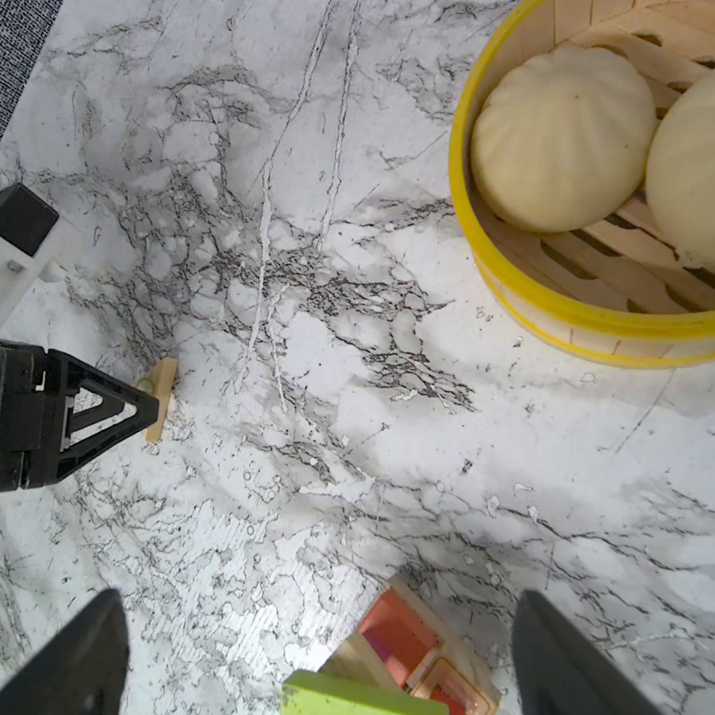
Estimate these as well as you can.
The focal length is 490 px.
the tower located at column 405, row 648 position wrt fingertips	Right by 1.6 in, down by 5.1 in, forward by 3.1 in.
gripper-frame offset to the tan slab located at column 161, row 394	Left by 4.3 in, down by 3.9 in, forward by 9.2 in.
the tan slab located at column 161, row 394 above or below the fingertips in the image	Above.
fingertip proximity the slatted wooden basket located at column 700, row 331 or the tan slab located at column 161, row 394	The slatted wooden basket.
